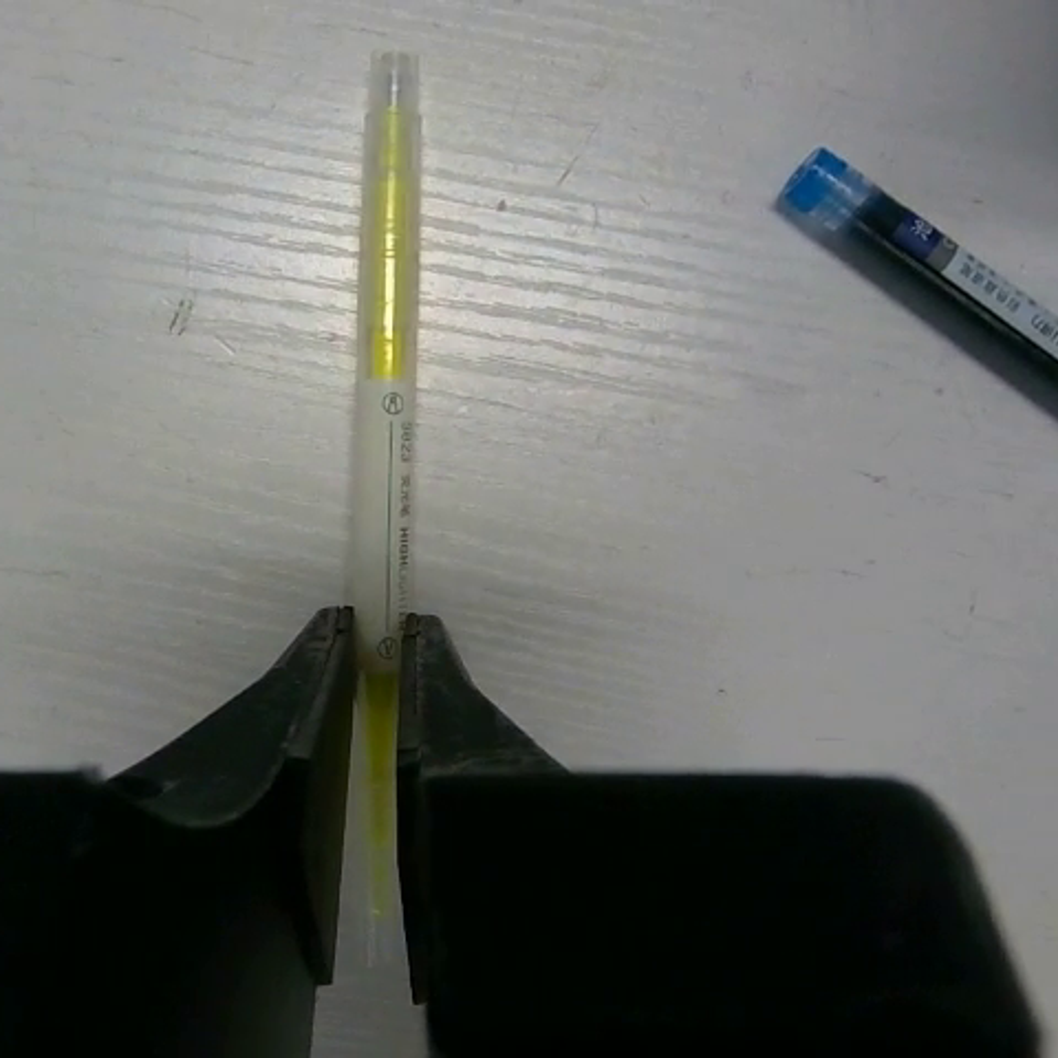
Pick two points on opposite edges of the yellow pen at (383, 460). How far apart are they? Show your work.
Real size ≈ 15.7 cm
Opposite edges: (375, 951), (390, 54)
Size in the image = √((390 - 375)² + (951 - 54)²) = 897 px
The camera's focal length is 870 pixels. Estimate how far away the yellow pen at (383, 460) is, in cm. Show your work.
Depth = focal length × real size / size in the image = 870 × 15.7 / 897 = 15.2 cm
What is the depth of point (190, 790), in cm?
7.4
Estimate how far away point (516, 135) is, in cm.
14.5
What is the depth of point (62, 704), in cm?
15.0
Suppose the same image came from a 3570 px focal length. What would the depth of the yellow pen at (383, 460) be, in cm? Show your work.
Depth = focal length × real size / size in the image = 3570 × 15.7 / 897 = 62.5 cm
